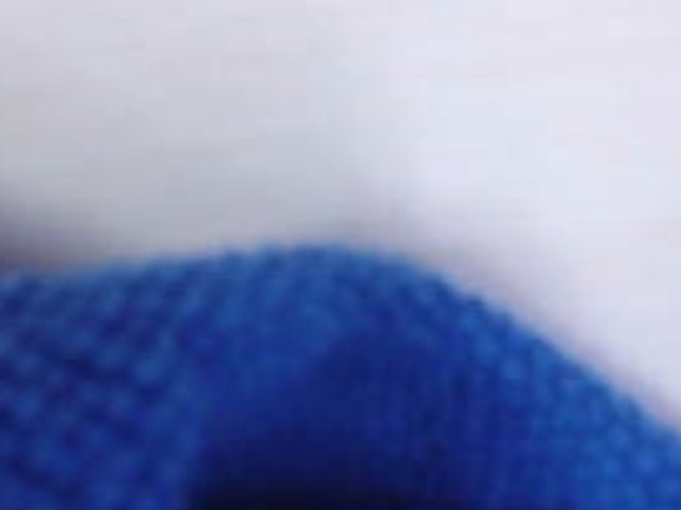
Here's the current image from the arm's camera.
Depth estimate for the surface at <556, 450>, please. 9.4 cm.
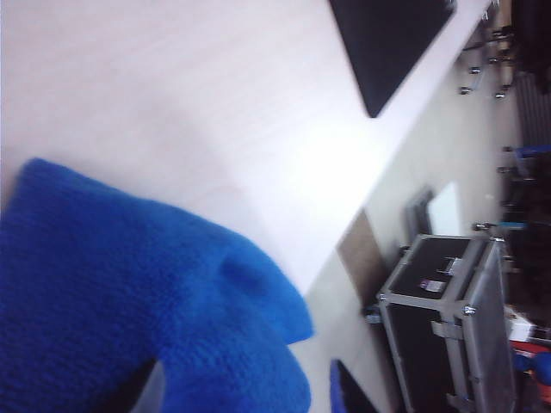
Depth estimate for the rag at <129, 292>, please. 12.2 cm.
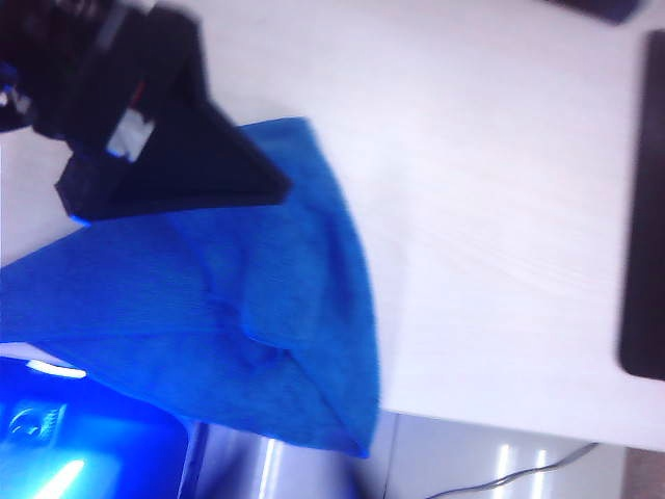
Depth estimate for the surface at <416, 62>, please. 33.5 cm.
